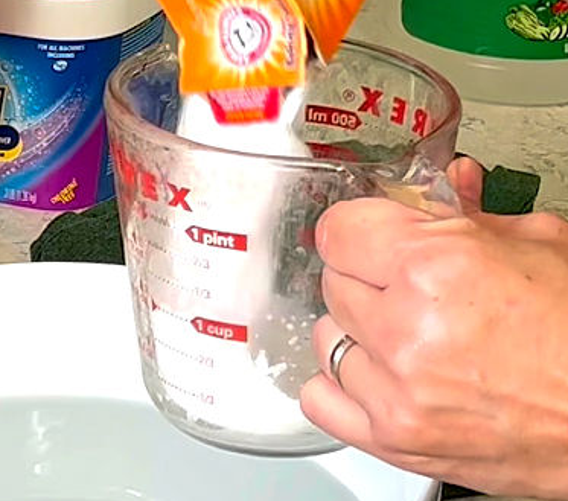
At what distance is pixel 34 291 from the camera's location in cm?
79

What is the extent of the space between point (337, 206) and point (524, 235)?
80 millimetres

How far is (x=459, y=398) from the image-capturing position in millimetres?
638

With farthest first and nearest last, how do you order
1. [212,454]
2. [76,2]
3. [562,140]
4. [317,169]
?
[562,140], [76,2], [212,454], [317,169]

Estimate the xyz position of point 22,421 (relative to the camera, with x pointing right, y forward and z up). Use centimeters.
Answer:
(-12, 78, -8)

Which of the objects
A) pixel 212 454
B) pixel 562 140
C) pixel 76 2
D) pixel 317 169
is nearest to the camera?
pixel 317 169

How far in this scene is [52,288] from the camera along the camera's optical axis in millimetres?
791

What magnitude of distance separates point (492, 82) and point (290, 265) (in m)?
0.72

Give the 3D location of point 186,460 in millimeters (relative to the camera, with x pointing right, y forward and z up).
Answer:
(-43, 754, -93)

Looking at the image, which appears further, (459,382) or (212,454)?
(212,454)

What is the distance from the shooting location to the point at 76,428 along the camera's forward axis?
0.77 metres

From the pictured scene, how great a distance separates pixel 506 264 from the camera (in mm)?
630

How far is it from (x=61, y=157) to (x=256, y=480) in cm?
41

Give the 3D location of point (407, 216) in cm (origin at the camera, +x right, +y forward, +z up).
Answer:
(5, 63, 1)

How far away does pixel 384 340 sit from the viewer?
63 centimetres

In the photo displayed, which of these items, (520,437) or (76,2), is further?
(76,2)

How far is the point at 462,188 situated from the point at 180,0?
139 millimetres

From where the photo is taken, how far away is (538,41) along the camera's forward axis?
1290 mm

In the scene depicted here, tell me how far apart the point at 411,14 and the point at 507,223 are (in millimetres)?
708

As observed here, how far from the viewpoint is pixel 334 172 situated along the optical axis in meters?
0.62

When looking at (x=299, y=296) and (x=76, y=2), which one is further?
(x=76, y=2)

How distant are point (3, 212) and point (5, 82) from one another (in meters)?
0.09

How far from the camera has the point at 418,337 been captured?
632 mm
